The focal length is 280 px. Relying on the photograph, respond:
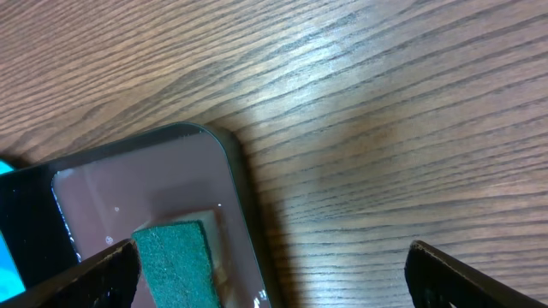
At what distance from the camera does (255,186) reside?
193 millimetres

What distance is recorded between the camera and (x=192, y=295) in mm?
184

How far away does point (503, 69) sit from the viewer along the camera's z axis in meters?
0.148

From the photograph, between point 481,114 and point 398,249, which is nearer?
point 481,114

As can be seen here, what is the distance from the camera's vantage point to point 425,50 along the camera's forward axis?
0.506 ft

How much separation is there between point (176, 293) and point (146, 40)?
17.4 cm

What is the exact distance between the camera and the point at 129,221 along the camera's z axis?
21.9cm

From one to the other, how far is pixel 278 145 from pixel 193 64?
0.079m

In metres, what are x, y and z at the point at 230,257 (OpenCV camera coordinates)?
(-0.030, 0.077, 0.205)

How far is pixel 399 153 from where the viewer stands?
0.168 metres

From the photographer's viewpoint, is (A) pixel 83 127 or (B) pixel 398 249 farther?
(A) pixel 83 127

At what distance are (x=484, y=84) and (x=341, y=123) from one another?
79 millimetres

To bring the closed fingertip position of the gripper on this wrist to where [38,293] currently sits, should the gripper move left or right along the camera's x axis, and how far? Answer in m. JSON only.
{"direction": "left", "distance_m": 0.050}

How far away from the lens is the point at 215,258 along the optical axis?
19.4 cm

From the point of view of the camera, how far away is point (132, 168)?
0.208 metres

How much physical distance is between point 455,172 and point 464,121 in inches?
1.20

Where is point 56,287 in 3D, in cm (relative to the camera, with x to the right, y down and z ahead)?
(-4.8, 3.0, 6.2)

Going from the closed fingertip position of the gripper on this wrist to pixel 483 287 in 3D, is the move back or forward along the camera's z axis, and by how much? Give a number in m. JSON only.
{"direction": "back", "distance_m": 0.032}

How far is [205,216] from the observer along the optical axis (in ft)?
0.639

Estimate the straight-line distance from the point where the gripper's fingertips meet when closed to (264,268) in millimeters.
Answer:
107

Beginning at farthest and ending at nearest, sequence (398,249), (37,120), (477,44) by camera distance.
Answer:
1. (37,120)
2. (398,249)
3. (477,44)

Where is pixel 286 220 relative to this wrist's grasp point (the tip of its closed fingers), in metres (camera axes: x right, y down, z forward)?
(0.011, 0.012, 0.098)

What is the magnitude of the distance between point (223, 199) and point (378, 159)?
107 mm

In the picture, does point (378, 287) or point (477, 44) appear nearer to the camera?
point (477, 44)

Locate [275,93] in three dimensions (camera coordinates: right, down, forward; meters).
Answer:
(0.002, -0.038, 0.177)

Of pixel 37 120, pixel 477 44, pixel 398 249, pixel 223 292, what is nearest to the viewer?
pixel 477 44

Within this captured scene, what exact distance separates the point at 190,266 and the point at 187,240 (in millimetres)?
18
